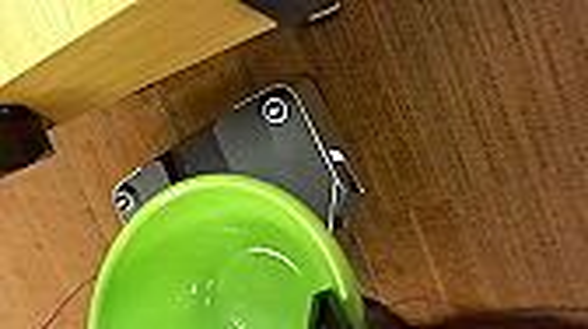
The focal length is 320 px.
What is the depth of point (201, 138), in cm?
83.1
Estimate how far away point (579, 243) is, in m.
0.809
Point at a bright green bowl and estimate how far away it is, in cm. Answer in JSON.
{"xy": [222, 257], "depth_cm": 17.8}
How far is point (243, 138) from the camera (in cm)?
73.2
